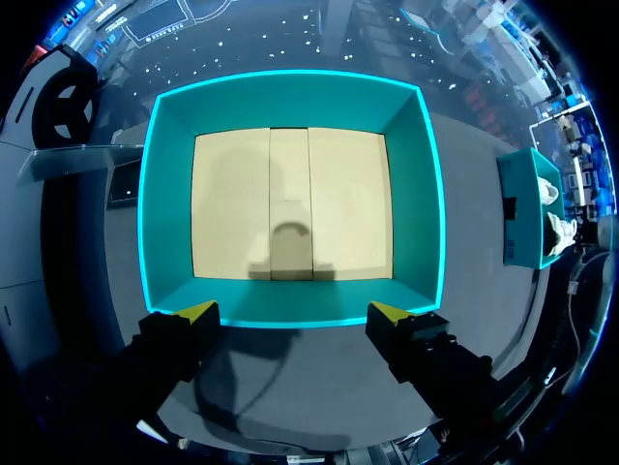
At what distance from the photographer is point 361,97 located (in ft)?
0.778

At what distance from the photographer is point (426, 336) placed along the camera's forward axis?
2.44 inches

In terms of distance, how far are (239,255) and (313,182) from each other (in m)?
0.172

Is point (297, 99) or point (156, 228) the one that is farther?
point (297, 99)

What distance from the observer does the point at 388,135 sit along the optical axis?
1.040 ft

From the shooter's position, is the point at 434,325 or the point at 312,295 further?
the point at 312,295

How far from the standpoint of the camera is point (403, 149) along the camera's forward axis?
27.3 centimetres

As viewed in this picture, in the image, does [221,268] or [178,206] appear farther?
[221,268]

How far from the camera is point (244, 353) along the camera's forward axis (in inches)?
13.25

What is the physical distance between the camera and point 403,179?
28.6 centimetres

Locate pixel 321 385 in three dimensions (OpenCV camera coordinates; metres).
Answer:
(0.040, 0.323, 0.343)

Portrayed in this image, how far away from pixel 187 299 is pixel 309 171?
0.885 ft

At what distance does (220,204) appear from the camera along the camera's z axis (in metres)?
0.326

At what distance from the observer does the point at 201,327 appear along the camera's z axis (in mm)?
85

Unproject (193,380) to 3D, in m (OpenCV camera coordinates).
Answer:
(-0.254, 0.347, 0.334)

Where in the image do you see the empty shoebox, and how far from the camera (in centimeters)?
(291, 89), 22.8 centimeters

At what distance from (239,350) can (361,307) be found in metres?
0.262

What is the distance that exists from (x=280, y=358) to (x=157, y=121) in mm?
447
